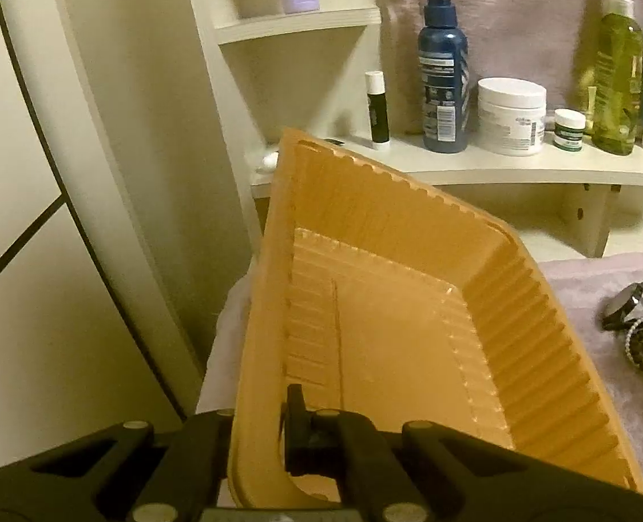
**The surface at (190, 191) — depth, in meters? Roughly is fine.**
0.44 m

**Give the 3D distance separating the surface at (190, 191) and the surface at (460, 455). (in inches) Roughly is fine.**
16 in

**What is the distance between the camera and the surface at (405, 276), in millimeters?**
329 mm

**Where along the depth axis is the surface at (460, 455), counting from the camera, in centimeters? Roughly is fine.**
8 cm

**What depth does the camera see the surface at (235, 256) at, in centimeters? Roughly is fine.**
49 cm

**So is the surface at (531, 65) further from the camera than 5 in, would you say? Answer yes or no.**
Yes

